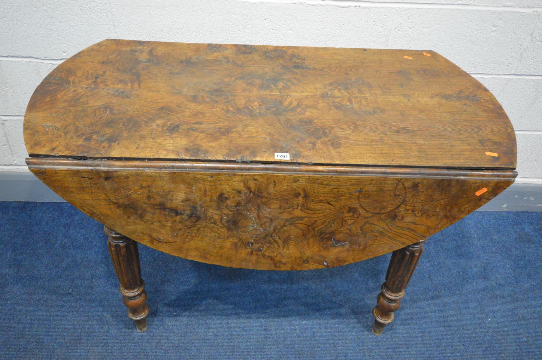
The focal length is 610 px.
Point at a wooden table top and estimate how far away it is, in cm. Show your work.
Position in the image: (267, 108)
Edge pixels: (32, 100), (506, 115)
Apparent span = √((506 - 32)² + (115 - 100)²) = 474 px
Physical span ≈ 119.0 cm
Distance = focal length · physical span / apparent span = 610 · 119.0 / 474 = 153.1 cm
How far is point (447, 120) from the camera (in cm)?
151.5
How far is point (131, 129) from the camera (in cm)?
143.6
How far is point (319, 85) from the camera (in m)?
1.624
